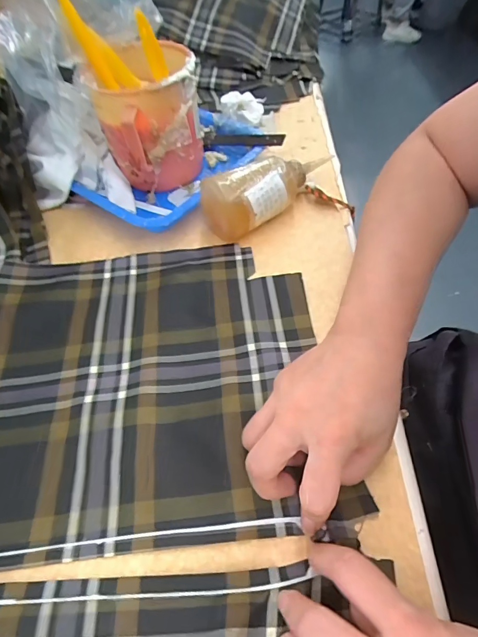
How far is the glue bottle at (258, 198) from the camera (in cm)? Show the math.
Edge pixels: (200, 202), (332, 157)
True span ≈ 15.3 cm
Apparent span = sqrt((332 - 200)^2 + (202 - 157)^2) = 139 px
Focal length ≈ 380 px
Depth = focal length * true span / apparent span = 380 * 15.3 / 139 = 41.8 cm
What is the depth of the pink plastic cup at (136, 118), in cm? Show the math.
Edge pixels: (139, 42), (139, 190)
True span ≈ 17.7 cm
Apparent span = 190 - 42 = 148 px
Depth = focal length * true span / apparent span = 380 * 17.7 / 148 = 45.4 cm
